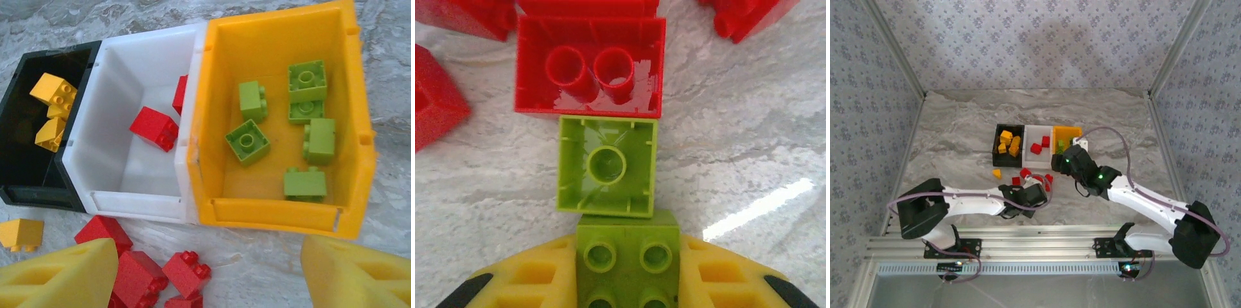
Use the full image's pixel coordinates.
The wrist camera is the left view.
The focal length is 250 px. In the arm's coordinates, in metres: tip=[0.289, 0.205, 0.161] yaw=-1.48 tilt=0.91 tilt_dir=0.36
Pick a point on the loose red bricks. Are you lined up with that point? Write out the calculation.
Loose red bricks: at (139, 276)
Going straight down, the gripper lands at: (262, 259)
Error right in the image ≈ -0.102 m
Error up in the image ≈ -0.013 m
Image right, in the arm's axes = (cos(yaw), sin(yaw)) = (cos(-1.48), sin(-1.48)) = (0.091, -0.996)
Image up, in the arm's axes = (-sin(yaw), cos(yaw)) = (0.996, 0.091)
Move = error right × image right + error up × image up = -0.102 × (0.091, -0.996) + (-0.013) × (0.996, 0.091) = (-0.022, 0.100) m
Goal = tip + move = (0.289, 0.205) + (-0.022, 0.100) = (0.267, 0.305) m
Length of the move = √((-0.022)² + 0.100²) = 0.102 m
Lined up (within 0.02 m)? 0.102 ≥ 0.02, so no
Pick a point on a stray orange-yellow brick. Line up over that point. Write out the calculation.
Stray orange-yellow brick: at (21, 232)
Going straight down, the gripper lands at: (262, 259)
Error right in the image ≈ -0.254 m
Error up in the image ≈ 0.031 m
Image right, in the arm's axes = (cos(yaw), sin(yaw)) = (cos(-1.48), sin(-1.48)) = (0.091, -0.996)
Image up, in the arm's axes = (-sin(yaw), cos(yaw)) = (0.996, 0.091)
Move = error right × image right + error up × image up = -0.254 × (0.091, -0.996) + 0.031 × (0.996, 0.091) = (0.008, 0.256) m
Goal = tip + move = (0.289, 0.205) + (0.008, 0.256) = (0.297, 0.461) m
Length of the move = √(0.008² + 0.256²) = 0.256 m
Lined up to begin with (within 0.02 m)? 0.256 ≥ 0.02, so no
